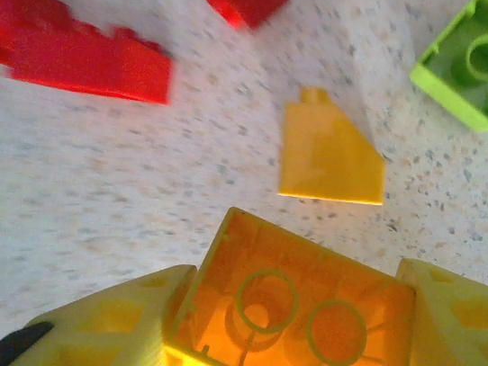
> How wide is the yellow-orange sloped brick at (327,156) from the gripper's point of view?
About 2.8 centimeters
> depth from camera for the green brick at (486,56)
About 10.9 centimeters
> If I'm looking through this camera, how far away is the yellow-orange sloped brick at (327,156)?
About 10.5 centimeters
